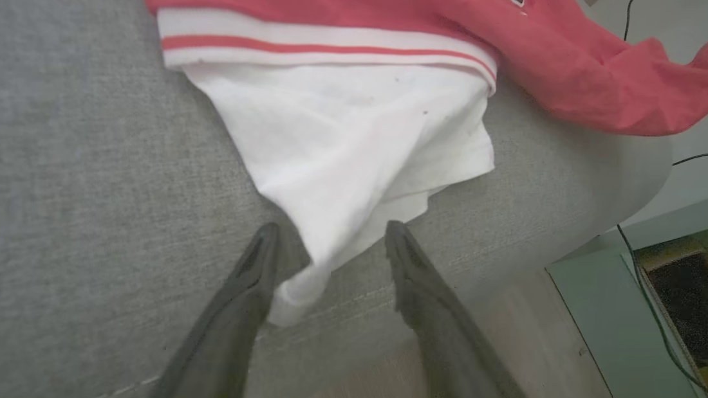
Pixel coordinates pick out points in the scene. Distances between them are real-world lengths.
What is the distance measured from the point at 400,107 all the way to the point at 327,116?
3.1cm

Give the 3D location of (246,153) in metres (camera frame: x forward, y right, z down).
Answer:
(0.104, -0.036, -0.015)

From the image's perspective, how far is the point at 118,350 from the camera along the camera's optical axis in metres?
0.08

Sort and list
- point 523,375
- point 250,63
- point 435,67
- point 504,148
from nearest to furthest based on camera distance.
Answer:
point 250,63, point 435,67, point 504,148, point 523,375

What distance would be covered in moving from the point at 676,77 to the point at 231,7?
33.6 centimetres

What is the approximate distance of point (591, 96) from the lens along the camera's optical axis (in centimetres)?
20.3

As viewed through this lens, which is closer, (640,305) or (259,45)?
(259,45)

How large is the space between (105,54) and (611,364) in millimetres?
1032

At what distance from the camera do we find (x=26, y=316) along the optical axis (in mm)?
70

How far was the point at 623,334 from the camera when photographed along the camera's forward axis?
716mm

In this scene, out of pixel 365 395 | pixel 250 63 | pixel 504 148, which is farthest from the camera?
pixel 365 395

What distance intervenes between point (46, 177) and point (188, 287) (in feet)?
0.16

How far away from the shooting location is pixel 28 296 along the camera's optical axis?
7.1 cm

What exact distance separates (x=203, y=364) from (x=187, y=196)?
2.17 inches

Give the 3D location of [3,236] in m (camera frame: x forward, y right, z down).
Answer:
(0.069, -0.088, 0.009)

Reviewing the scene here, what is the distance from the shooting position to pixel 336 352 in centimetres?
13.4

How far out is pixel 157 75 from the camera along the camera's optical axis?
0.10 meters

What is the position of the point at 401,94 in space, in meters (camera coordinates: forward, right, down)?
(0.132, 0.019, -0.043)

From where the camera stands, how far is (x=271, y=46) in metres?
0.11

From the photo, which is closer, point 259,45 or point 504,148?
point 259,45

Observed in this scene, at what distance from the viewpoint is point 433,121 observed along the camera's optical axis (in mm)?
128

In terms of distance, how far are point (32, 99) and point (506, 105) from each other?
0.23m

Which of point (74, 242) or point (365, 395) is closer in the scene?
point (74, 242)
